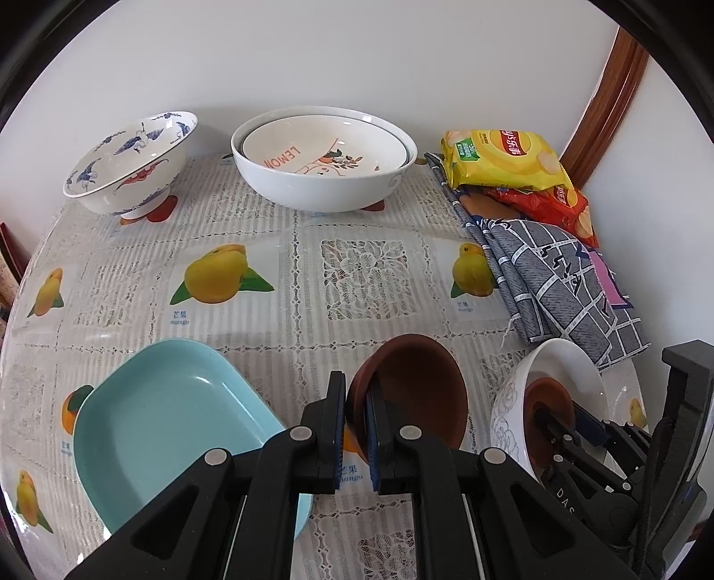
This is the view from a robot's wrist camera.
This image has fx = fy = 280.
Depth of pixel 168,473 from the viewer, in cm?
12.3 centimeters.
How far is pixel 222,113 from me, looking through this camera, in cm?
27.4 centimeters.
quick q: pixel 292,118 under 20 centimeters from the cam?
No.
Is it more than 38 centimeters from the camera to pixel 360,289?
No.
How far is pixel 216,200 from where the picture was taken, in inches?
10.3 inches.
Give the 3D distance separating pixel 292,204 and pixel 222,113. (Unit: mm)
222 millimeters.
